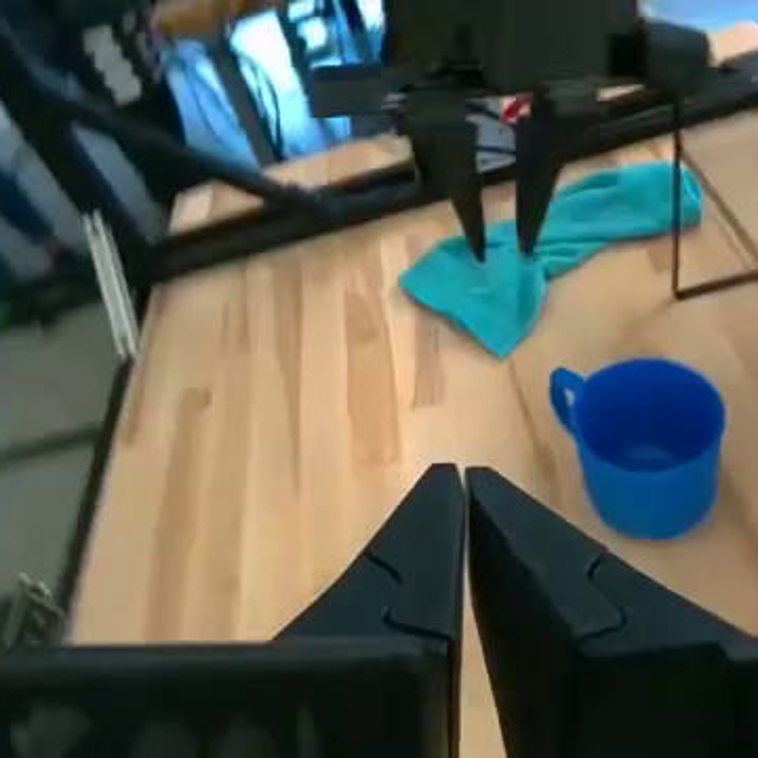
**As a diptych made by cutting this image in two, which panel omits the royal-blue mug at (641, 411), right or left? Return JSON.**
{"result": "left"}

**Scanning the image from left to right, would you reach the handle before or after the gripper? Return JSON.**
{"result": "after"}

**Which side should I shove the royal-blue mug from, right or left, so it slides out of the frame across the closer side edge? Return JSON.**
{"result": "left"}

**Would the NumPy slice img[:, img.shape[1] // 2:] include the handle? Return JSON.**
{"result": "yes"}

